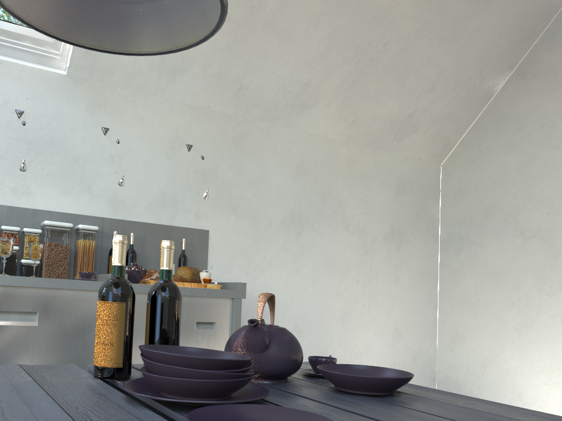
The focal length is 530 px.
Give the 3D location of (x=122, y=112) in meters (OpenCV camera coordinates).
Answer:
(-1.05, -0.66, 3.57)

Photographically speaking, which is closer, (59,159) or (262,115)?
(59,159)

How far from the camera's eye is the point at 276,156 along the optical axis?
4237 millimetres

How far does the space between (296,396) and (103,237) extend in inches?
99.2

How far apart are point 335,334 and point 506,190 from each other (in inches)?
73.7

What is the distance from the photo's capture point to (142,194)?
11.7 feet

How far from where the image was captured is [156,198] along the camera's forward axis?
11.9 ft

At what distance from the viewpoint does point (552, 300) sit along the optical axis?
4.23m

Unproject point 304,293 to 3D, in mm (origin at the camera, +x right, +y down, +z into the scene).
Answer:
(184, 659, 4234)

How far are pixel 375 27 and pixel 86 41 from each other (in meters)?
3.21

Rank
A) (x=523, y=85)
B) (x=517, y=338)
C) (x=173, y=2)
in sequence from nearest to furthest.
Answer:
(x=173, y=2), (x=517, y=338), (x=523, y=85)

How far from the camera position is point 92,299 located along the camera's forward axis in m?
2.77

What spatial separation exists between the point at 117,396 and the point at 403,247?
415 centimetres

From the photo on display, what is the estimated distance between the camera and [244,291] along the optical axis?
3.28 metres

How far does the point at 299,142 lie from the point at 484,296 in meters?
2.05

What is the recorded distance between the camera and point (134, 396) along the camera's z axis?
3.56ft

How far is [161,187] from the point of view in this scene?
12.0 ft

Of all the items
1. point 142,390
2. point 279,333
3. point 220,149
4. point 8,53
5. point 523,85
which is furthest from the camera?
point 523,85

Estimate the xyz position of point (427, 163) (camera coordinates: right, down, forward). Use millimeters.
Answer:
(1348, -424, 5186)

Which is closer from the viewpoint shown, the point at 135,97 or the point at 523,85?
the point at 135,97

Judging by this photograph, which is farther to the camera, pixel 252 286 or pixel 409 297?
pixel 409 297

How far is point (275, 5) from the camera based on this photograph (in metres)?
3.64

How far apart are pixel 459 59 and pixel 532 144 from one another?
890mm
